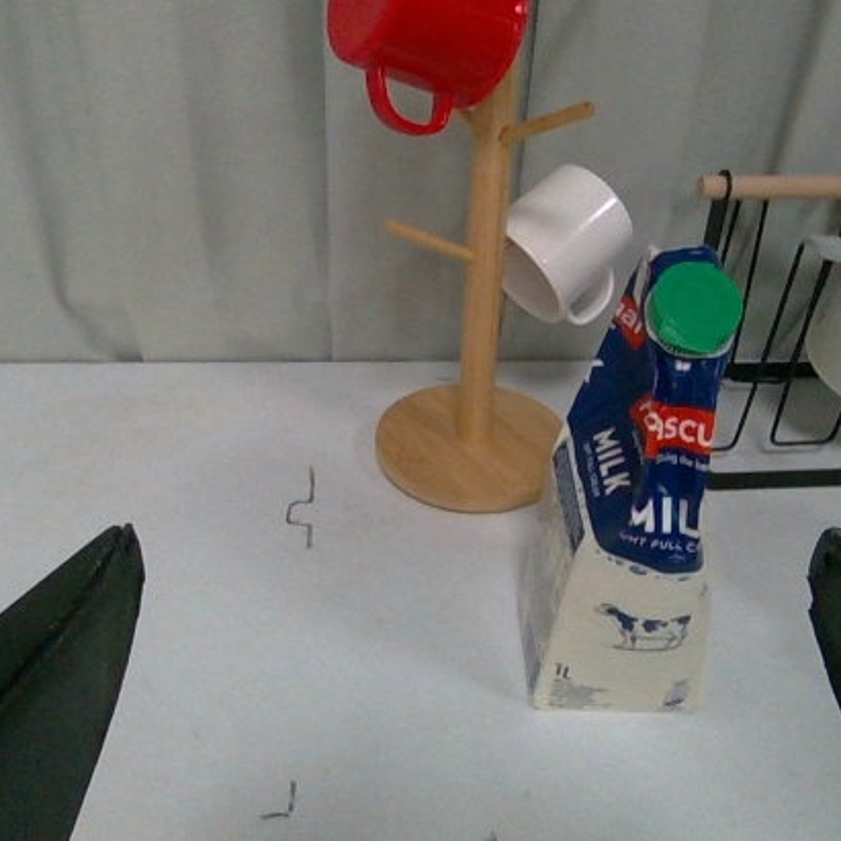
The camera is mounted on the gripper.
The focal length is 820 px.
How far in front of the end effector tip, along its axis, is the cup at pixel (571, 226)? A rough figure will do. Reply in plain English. The along-axis distance from the fingertips to the cup at pixel (571, 226) works out to 0.35 metres.
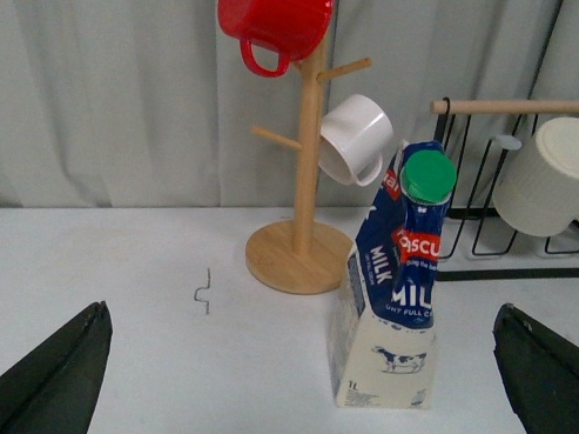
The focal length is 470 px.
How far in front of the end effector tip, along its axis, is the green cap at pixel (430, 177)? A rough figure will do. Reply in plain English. The along-axis distance from the fingertips to the green cap at pixel (430, 177) works out to 0.16 metres.
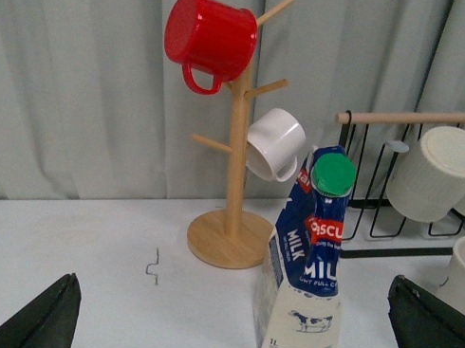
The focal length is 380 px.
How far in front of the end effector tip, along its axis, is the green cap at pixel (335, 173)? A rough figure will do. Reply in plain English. The along-axis distance from the fingertips to the green cap at pixel (335, 173) works out to 0.17 metres.
